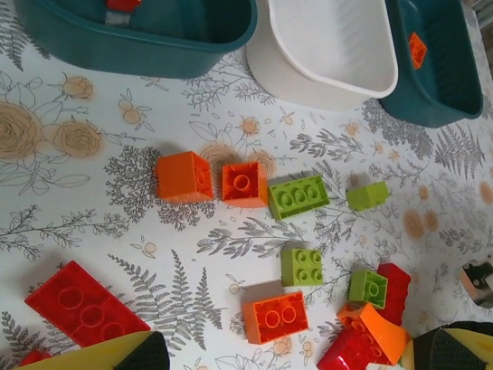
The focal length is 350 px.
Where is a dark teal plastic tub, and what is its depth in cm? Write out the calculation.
Location: (159, 44)
Edge pixels: (34, 39), (248, 39)
Size in pixels = 248 - 34 = 214 px
Physical size ≈ 14.0 cm
Distance from the camera = focal length * physical size / size in pixels = 350 * 14.0 / 214 = 22.9 cm
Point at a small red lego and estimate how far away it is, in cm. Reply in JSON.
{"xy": [71, 300], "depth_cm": 20.3}
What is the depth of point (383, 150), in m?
0.44
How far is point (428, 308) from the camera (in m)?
0.42
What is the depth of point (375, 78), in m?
0.39
